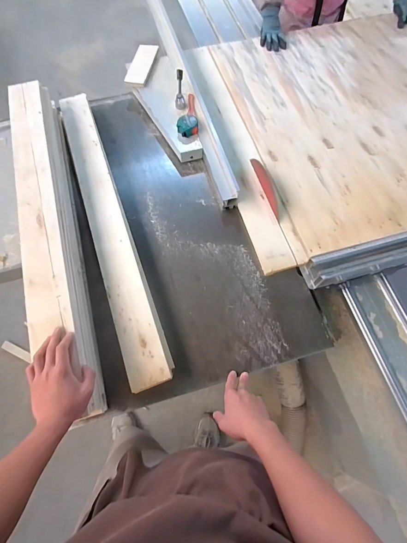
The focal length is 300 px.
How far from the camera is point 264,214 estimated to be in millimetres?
845

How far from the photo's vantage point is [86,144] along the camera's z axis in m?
0.845

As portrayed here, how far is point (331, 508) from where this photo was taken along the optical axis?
1.232 feet

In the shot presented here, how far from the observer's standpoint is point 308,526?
37.7 centimetres

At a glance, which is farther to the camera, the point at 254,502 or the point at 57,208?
the point at 57,208

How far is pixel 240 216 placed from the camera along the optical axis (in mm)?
850

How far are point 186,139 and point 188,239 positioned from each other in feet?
1.019

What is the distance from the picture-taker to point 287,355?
2.320 feet

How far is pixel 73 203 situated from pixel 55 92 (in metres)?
1.274

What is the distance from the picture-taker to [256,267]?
79.4 centimetres

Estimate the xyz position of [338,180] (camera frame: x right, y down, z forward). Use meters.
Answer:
(0.407, -0.275, 0.893)

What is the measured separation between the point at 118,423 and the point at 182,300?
744 millimetres

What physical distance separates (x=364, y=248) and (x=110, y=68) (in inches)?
73.68

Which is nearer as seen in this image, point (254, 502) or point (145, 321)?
point (254, 502)

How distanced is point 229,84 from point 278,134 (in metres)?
0.250

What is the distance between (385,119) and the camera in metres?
0.984

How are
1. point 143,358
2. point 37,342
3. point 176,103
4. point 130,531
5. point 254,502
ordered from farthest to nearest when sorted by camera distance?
point 176,103
point 143,358
point 37,342
point 254,502
point 130,531

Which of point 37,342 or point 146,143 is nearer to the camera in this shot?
point 37,342

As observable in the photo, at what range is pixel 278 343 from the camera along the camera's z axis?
28.34 inches

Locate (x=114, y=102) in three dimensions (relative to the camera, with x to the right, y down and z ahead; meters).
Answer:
(-0.295, -0.557, 0.977)

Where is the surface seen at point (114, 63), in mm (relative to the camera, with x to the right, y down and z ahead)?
(-552, -1288, 1837)

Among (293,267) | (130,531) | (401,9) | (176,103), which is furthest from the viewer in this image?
(401,9)

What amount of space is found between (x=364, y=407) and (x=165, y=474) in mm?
628
